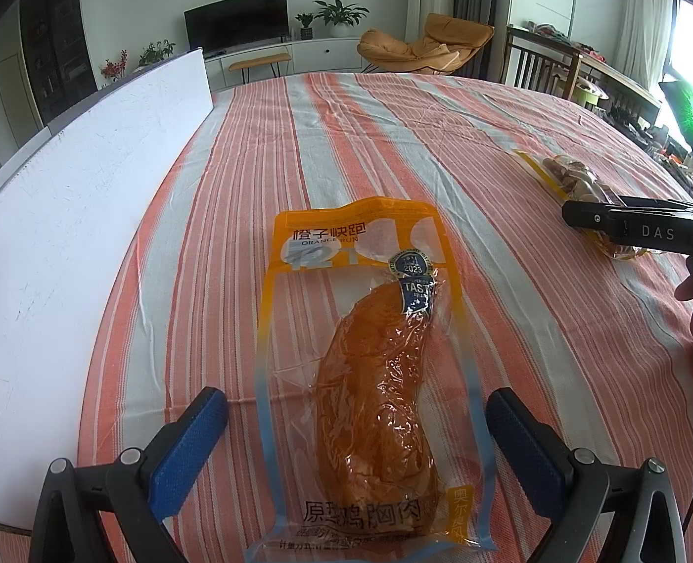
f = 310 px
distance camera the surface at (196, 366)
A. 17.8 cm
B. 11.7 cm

B.

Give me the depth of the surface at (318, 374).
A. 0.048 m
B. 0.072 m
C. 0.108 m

C.

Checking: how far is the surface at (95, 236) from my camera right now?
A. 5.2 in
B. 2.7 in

A.

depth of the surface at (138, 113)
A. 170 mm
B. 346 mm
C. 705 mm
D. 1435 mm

A.

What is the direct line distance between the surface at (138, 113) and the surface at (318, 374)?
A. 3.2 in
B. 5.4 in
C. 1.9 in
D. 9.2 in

D.

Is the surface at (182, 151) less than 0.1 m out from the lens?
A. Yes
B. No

B.

